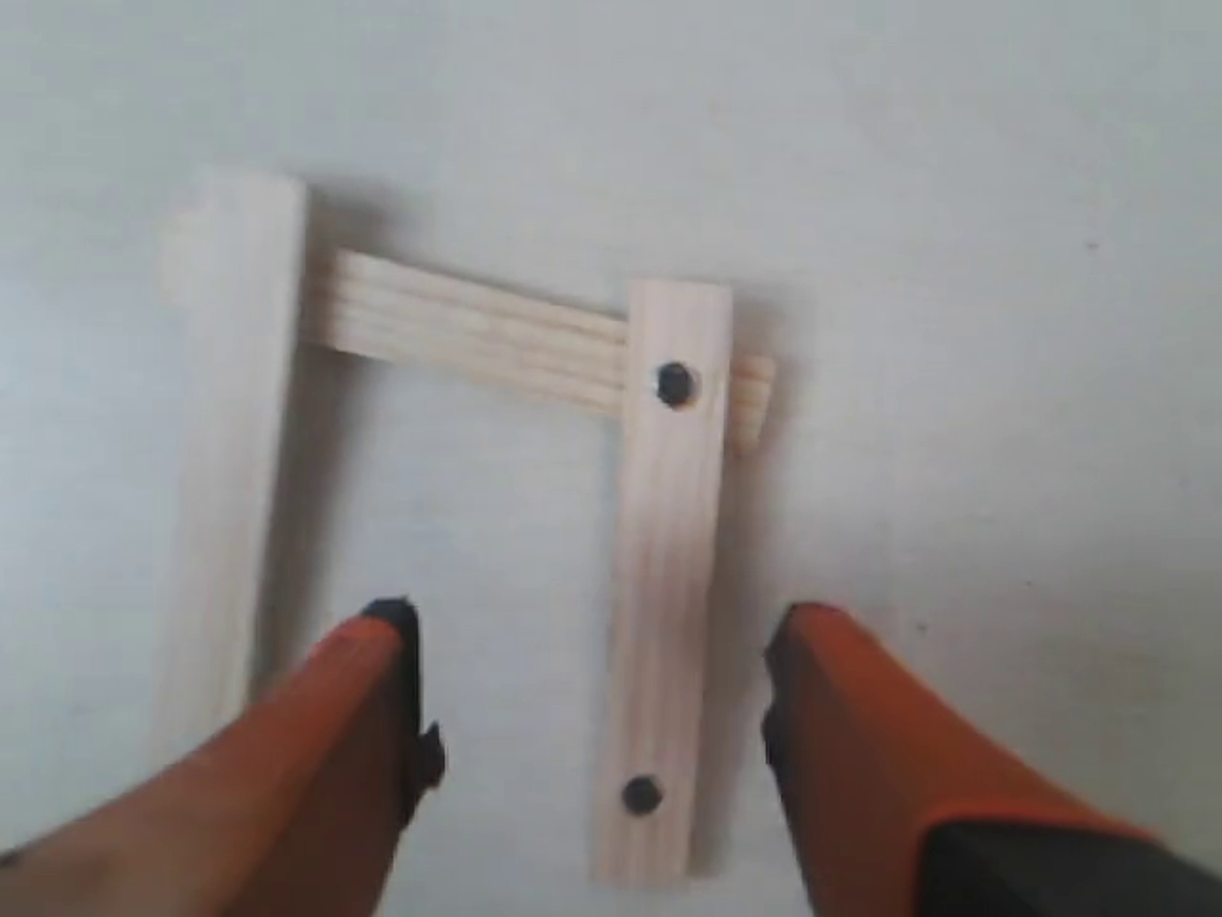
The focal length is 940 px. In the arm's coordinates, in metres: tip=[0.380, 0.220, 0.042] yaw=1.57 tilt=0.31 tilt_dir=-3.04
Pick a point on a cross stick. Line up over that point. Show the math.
Cross stick: at (480, 331)
Going straight down, the gripper lands at: (609, 584)
Offset right in the picture ≈ -0.025 m
Offset up in the picture ≈ 0.045 m
Picture right, in the arm's axes = (cos(yaw), sin(yaw)) = (cos(1.57), sin(1.57)) = (0.001, 1.000)
Picture up, in the arm's axes = (-sin(yaw), cos(yaw)) = (-1.000, 0.001)
Move = offset right * picture right + offset up * picture up = -0.025 * (0.001, 1.000) + 0.045 * (-1.000, 0.001) = (-0.045, -0.025) m
New position = tip + move = (0.380, 0.220) + (-0.045, -0.025) = (0.335, 0.195) m
Distance to move = sqrt((-0.045)^2 + (-0.025)^2) = 0.051 m
Lined up before the move (within 0.02 m)? 0.051 >= 0.02, so no
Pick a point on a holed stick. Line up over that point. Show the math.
Holed stick: at (669, 575)
Going straight down, the gripper lands at: (609, 584)
Offset right in the picture ≈ 0.011 m
Offset up in the picture ≈ 0.002 m
Picture right, in the arm's axes = (cos(yaw), sin(yaw)) = (cos(1.57), sin(1.57)) = (0.001, 1.000)
Picture up, in the arm's axes = (-sin(yaw), cos(yaw)) = (-1.000, 0.001)
Move = offset right * picture right + offset up * picture up = 0.011 * (0.001, 1.000) + 0.002 * (-1.000, 0.001) = (-0.002, 0.011) m
New position = tip + move = (0.380, 0.220) + (-0.002, 0.011) = (0.378, 0.231) m
Distance to move = sqrt((-0.002)^2 + 0.011^2) = 0.011 m
Lined up before the move (within 0.02 m)? 0.011 < 0.02, so yes
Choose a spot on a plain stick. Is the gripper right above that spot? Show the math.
Plain stick: at (231, 440)
Going straight down, the gripper lands at: (609, 584)
Offset right in the picture ≈ -0.067 m
Offset up in the picture ≈ 0.024 m
Picture right, in the arm's axes = (cos(yaw), sin(yaw)) = (cos(1.57), sin(1.57)) = (0.001, 1.000)
Picture up, in the arm's axes = (-sin(yaw), cos(yaw)) = (-1.000, 0.001)
Move = offset right * picture right + offset up * picture up = -0.067 * (0.001, 1.000) + 0.024 * (-1.000, 0.001) = (-0.024, -0.067) m
New position = tip + move = (0.380, 0.220) + (-0.024, -0.067) = (0.356, 0.153) m
Distance to move = sqrt((-0.024)^2 + (-0.067)^2) = 0.071 m
Lined up (within 0.02 m)? 0.071 >= 0.02, so no
